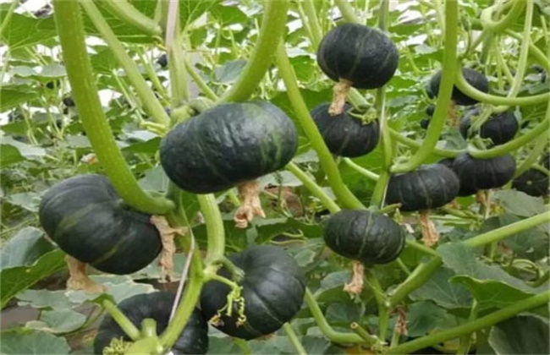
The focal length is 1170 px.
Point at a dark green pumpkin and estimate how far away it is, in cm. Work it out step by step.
Location: (228, 147)
Edge pixels: (162, 164), (295, 128)
Size in the image = sqrt((295 - 162)^2 + (164 - 128)^2) = 138 px
Real size ≈ 14.5 cm
Distance from the camera = focal length * real size / size in the image = 1170 * 14.5 / 138 = 122.9 cm
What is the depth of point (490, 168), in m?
1.934
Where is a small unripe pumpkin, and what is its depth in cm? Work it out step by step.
Location: (258, 292)
Edge pixels: (209, 319), (297, 265)
Size in the image = sqrt((297 - 209)^2 + (319 - 265)^2) = 103 px
Real size ≈ 12.6 cm
Distance from the camera = focal length * real size / size in the image = 1170 * 12.6 / 103 = 143.1 cm
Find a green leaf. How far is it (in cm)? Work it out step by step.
Location: (476, 267)
Edge pixels: (437, 248), (536, 291)
Size in the image = sqrt((536 - 437)^2 + (291 - 248)^2) = 108 px
Real size ≈ 15.5 cm
Distance from the camera = focal length * real size / size in the image = 1170 * 15.5 / 108 = 167.9 cm
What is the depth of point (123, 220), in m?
1.317
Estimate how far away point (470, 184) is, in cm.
196.8
